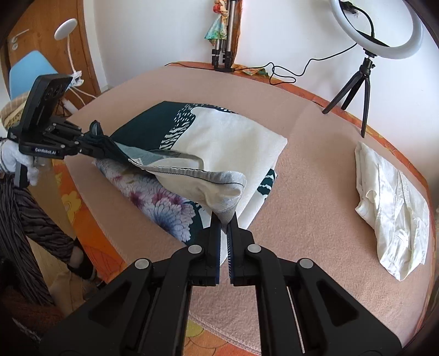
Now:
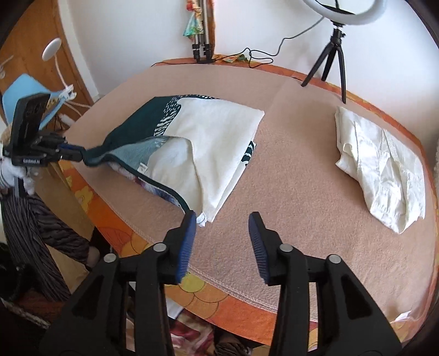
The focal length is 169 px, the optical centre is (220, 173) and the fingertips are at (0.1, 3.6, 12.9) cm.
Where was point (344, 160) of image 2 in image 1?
[364, 206]
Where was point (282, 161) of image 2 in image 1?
[302, 201]
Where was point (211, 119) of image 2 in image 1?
[229, 137]
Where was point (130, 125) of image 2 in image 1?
[133, 129]
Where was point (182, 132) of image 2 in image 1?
[194, 149]
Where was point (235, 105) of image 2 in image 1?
[256, 125]
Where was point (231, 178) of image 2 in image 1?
[243, 210]
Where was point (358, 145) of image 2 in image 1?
[380, 191]
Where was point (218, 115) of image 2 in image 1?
[237, 134]
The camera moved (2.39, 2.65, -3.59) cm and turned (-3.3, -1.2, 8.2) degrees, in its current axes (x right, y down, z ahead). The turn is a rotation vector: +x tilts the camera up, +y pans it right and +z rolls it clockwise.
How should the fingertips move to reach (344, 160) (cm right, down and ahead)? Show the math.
In image 1: (364, 206)
Lens distortion: too large to triangulate
Depth ≈ 19.9 cm
Right of the camera ≈ 18.1 cm
Down from the camera ≈ -1.8 cm
From the fingertips = (right, down, depth) - fingertips = (18.1, -1.8, 19.9) - (0.1, 3.6, 12.9) = (18.0, -5.4, 7.0) cm
Between the fingers? no
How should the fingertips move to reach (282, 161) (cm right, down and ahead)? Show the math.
In image 1: (302, 201)
Lens distortion: too large to triangulate
Depth ≈ 23.4 cm
Right of the camera ≈ 8.9 cm
Down from the camera ≈ -1.7 cm
From the fingertips = (right, down, depth) - fingertips = (8.9, -1.7, 23.4) - (0.1, 3.6, 12.9) = (8.8, -5.3, 10.5) cm
Between the fingers? no
